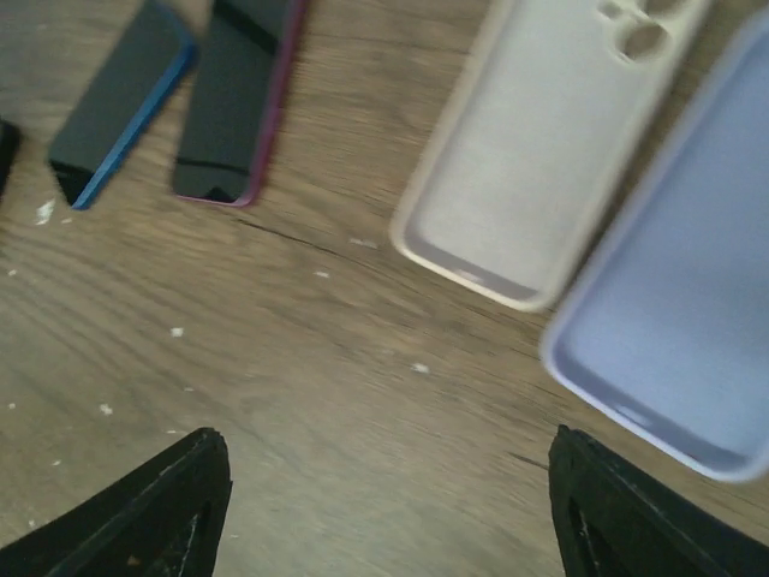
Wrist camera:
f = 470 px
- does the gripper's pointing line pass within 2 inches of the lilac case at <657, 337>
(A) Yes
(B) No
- (B)
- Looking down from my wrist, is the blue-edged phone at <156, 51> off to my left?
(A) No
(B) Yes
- (B)
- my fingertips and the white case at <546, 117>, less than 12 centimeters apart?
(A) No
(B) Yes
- (A)
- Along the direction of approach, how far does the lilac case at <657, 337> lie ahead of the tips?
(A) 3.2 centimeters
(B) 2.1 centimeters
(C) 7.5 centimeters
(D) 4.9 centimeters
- (C)
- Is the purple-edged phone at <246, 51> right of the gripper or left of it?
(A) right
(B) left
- (B)
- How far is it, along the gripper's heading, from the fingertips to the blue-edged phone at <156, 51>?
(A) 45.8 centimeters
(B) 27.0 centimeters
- (B)
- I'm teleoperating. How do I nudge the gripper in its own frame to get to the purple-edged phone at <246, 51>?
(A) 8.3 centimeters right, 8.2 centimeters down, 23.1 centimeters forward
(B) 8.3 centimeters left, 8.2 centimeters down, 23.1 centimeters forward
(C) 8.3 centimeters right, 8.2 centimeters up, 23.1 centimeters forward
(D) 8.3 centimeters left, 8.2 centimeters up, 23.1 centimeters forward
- (D)
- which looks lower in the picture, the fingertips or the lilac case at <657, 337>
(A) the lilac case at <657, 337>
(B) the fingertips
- (B)
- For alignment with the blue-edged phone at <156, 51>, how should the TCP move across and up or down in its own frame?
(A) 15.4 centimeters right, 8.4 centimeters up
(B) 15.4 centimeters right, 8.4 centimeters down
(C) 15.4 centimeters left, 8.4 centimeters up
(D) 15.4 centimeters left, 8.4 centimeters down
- (C)
